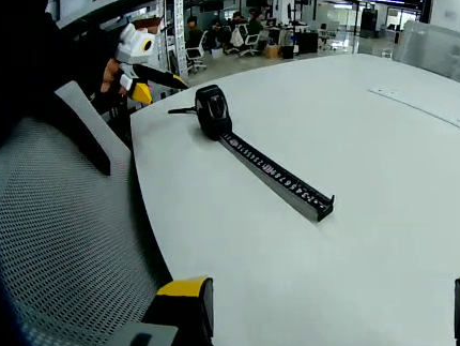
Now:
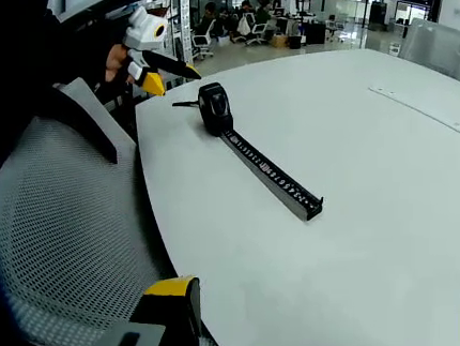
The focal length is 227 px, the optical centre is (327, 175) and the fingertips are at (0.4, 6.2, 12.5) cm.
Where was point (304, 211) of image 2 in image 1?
[314, 212]
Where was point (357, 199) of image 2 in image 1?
[368, 198]
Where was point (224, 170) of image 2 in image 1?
[224, 174]
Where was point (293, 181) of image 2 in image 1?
[300, 181]
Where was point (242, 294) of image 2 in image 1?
[250, 299]
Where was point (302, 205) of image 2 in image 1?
[311, 205]
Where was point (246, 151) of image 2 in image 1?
[247, 153]
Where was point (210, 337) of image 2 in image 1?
out of view
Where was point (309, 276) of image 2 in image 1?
[320, 279]
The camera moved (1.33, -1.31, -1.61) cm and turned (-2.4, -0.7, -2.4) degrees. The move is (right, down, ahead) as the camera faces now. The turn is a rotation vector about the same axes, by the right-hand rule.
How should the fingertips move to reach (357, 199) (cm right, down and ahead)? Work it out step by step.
Match in image 1: (368, 198)
Lens distortion: small
With the camera's turn undone = (368, 198) rotated by (2.4, 0.7, 2.4) degrees = (370, 190)
Disparity in x = 370 - 357 = 13 px
Pixels from centre = 370 - 327 = 43 px
Depth = (focal length * move right - pixels from centre * move ahead) / disparity = (227 * 1.33 - 43 * (-1.61)) / 13 = (301.91 - (-69.23)) / 13 = 371.14 / 13 = 28.5 cm
Right of the camera = (x - centre x) * depth / focal length = (357 - 327) * 28.5 / 227 = 3.8 cm
Down from the camera = (y - centre y) * depth / focal length = (199 - 175) * 28.5 / 227 = 3.0 cm
Offset = (right, down, depth) - fingertips = (3.8, 3.0, 28.5) - (0.4, 6.2, 12.5) = (3.4, -3.2, 16.0) cm
Between the fingers? no
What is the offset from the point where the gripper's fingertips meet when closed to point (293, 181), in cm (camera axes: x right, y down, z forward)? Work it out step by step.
Match in image 1: (300, 181)
Lens distortion: small
With the camera's turn undone = (300, 181) rotated by (2.4, 0.7, 2.4) degrees = (303, 170)
Disparity in y = 170 - 181 = -11 px
Pixels from centre = 170 - 175 = -5 px
Depth = (focal length * move down - pixels from centre * move ahead) / disparity = (227 * (-1.31) - (-5) * (-1.61)) / (-11) = (-297.37 - 8.05) / (-11) = -305.42 / (-11) = 27.8 cm
Right of the camera = (x - centre x) * depth / focal length = (293 - 327) * 27.8 / 227 = -4.2 cm
Down from the camera = (y - centre y) * depth / focal length = (181 - 175) * 27.8 / 227 = 0.7 cm
Offset = (right, down, depth) - fingertips = (-4.2, 0.7, 27.8) - (0.4, 6.2, 12.5) = (-4.6, -5.5, 15.3) cm
Between the fingers? no
